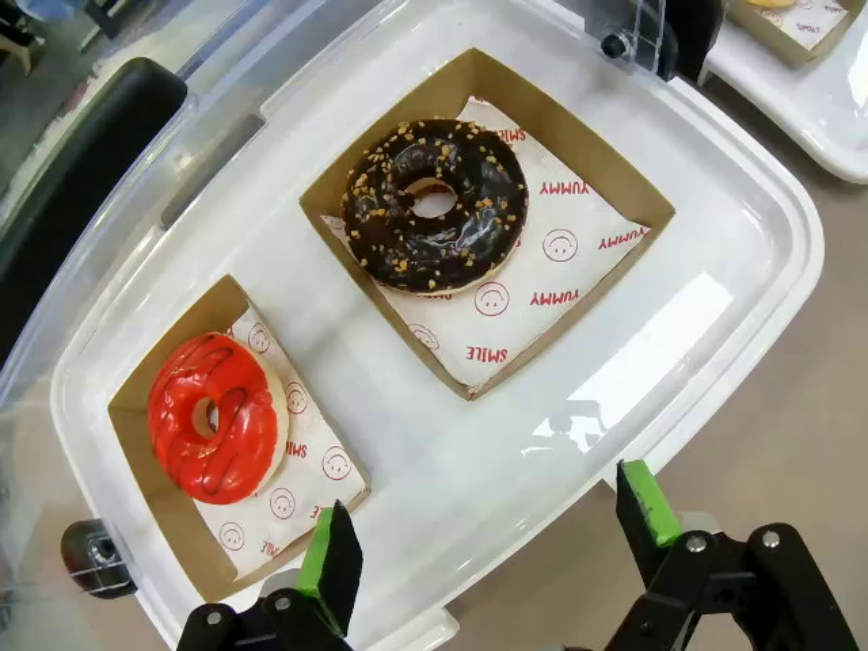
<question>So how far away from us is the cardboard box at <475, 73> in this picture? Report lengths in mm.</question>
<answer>About 240 mm.</answer>
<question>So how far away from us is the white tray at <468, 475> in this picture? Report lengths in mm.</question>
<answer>About 233 mm.</answer>
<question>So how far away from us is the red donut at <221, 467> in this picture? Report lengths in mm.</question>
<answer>About 231 mm.</answer>
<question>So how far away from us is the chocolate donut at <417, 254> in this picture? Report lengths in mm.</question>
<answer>About 226 mm.</answer>
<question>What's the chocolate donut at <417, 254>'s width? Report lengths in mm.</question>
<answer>I'd estimate 89 mm.</answer>
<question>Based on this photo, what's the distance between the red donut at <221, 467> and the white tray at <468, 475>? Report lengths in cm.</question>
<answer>My estimate is 12.6 cm.</answer>
